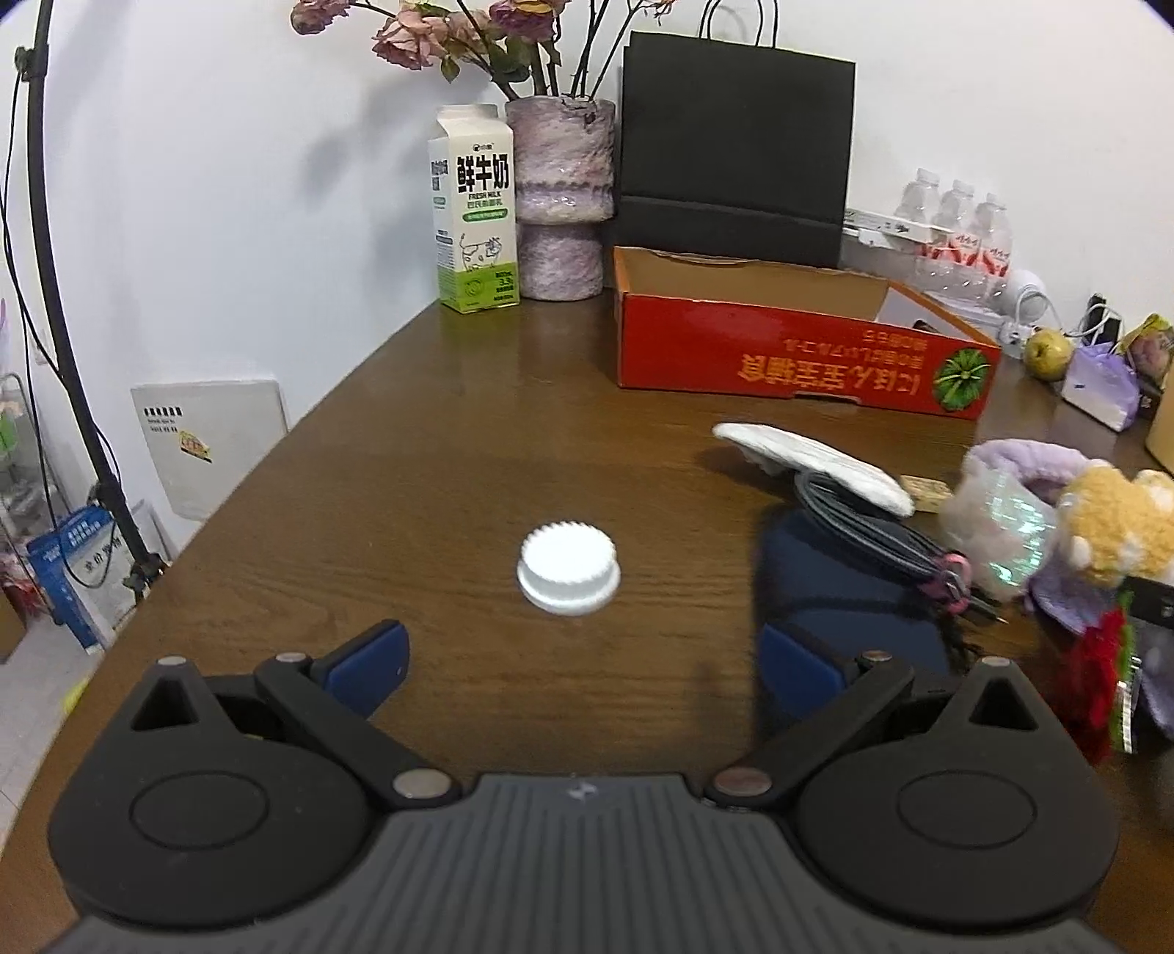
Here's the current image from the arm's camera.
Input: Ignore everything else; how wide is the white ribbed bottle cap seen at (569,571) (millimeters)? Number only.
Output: 40
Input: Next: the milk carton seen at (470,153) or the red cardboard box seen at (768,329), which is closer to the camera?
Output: red cardboard box
